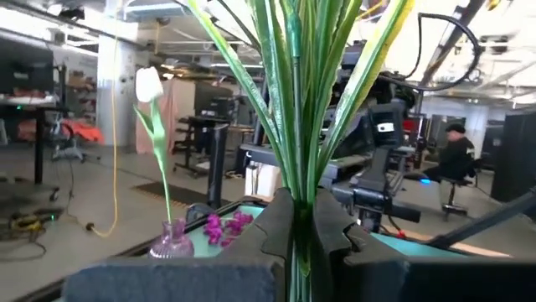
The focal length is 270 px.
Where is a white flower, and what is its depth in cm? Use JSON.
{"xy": [149, 91], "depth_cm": 36.4}
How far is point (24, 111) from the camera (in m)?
2.501
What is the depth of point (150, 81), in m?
0.363
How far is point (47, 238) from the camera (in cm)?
208.4
